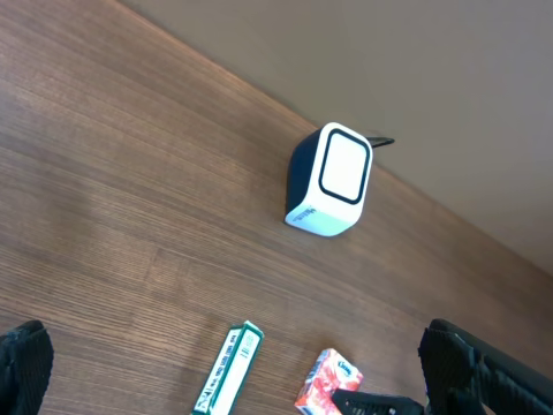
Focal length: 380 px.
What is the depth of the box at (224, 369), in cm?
36.9
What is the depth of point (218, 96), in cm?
50.0
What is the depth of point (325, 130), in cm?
45.1
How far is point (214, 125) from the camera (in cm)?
48.0
